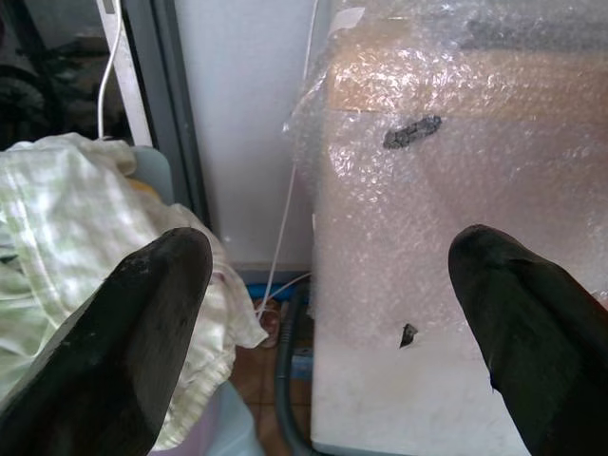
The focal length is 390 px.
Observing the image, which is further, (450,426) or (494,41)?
(450,426)

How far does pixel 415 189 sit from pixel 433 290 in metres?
0.123

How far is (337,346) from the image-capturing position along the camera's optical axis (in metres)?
0.574

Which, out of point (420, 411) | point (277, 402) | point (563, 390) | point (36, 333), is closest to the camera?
point (563, 390)

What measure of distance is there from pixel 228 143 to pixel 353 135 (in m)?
0.674

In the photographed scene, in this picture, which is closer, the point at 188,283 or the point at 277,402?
the point at 188,283

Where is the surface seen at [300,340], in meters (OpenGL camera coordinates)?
(-0.025, -0.302, -1.027)

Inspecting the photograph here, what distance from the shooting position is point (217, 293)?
39.9 centimetres

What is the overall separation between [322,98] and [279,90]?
1.916 feet

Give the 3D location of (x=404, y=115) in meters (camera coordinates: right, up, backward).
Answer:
(0.083, 0.098, -0.342)

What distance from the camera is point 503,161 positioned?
0.351 meters

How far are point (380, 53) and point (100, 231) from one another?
29.6cm

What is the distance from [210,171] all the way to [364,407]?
67.7 centimetres

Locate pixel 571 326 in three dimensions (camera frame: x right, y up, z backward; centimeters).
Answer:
(4.1, -1.6, -6.1)

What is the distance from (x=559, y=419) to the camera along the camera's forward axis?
0.064 meters

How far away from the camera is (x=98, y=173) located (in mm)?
379

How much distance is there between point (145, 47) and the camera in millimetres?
809

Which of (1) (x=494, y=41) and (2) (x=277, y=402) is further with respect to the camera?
(2) (x=277, y=402)

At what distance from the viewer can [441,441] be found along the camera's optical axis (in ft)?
2.405

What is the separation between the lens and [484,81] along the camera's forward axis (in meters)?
0.322

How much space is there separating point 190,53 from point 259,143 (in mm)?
254

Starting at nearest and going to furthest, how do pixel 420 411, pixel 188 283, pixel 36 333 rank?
pixel 188 283, pixel 36 333, pixel 420 411

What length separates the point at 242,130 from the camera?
0.954 metres
